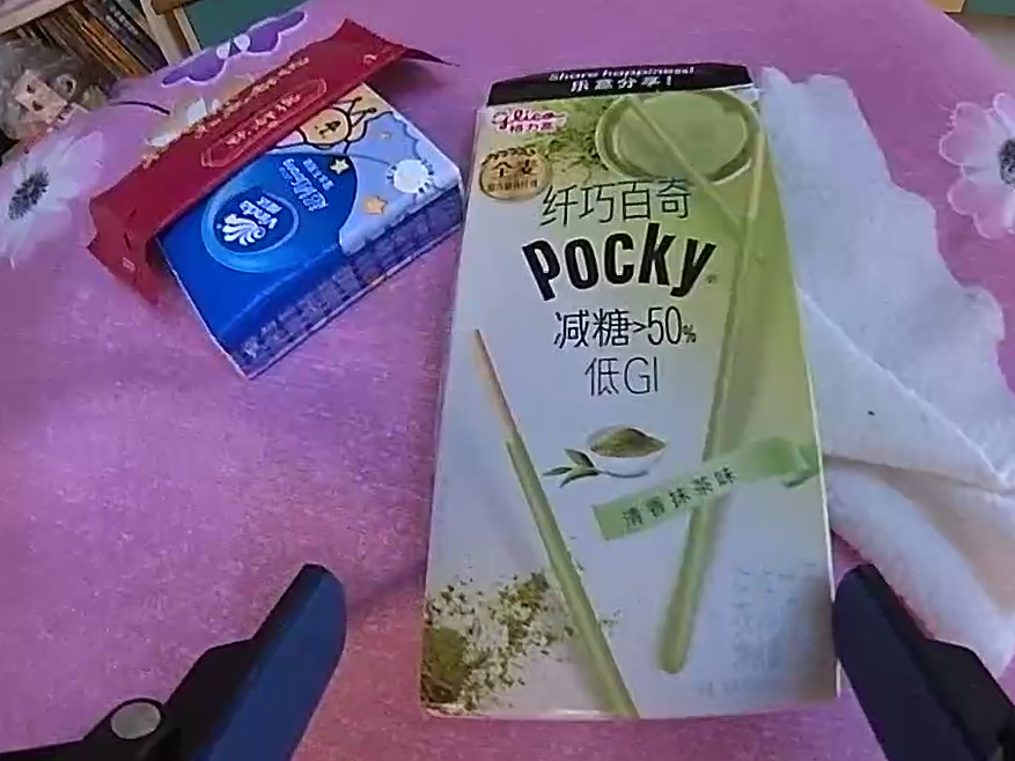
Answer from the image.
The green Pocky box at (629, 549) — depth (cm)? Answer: That's 12.4 cm.
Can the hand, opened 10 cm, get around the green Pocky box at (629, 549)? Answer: yes
